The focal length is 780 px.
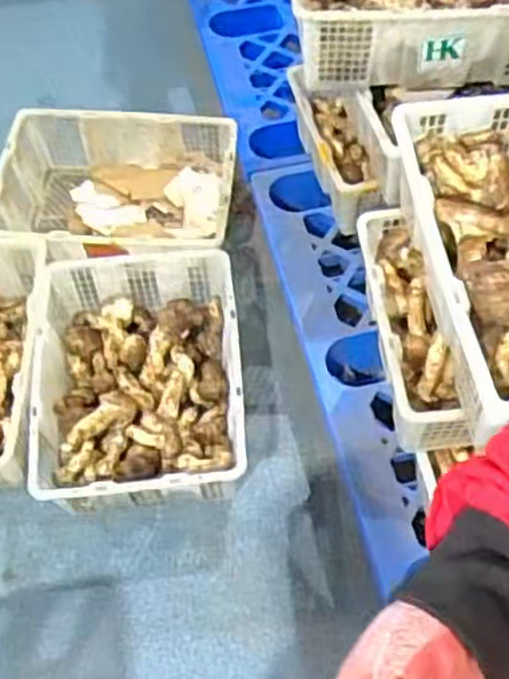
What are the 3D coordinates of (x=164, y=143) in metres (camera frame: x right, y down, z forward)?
(-0.191, -0.421, 1.688)

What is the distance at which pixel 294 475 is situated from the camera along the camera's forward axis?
4.544 feet

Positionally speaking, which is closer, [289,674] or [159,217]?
[289,674]

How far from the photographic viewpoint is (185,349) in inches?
57.74

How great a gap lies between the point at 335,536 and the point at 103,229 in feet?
2.672

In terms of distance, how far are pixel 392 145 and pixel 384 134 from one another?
0.021 metres

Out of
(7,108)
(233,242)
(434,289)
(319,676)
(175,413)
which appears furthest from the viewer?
(7,108)

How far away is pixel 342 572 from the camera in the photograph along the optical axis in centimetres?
130.9

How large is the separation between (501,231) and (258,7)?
1215mm

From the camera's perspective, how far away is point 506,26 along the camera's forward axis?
3.726 feet

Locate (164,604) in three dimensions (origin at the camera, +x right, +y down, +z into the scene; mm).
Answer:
(-147, 439, 1307)

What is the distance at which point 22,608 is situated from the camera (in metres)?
1.313

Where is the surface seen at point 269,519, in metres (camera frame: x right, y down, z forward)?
(0.026, 0.312, 1.356)

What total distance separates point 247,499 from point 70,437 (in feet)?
1.058

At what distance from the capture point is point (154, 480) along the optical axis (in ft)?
4.143

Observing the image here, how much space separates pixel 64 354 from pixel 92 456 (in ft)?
0.646

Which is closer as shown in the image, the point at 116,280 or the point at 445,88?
the point at 445,88

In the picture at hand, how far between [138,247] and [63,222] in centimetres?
29.9

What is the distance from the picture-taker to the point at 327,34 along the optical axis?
114.6cm

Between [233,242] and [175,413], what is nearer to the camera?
[175,413]

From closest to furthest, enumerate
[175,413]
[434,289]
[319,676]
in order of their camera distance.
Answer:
[434,289] < [319,676] < [175,413]

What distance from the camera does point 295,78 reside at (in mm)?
1484

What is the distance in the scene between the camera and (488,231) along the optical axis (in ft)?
3.061
